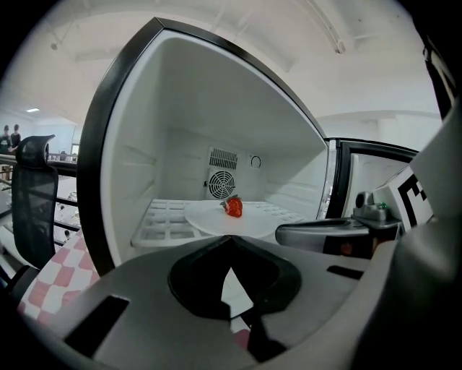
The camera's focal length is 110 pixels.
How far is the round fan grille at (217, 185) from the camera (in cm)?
32.2
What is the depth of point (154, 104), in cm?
9.7
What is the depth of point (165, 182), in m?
0.237
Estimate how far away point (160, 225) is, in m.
0.122
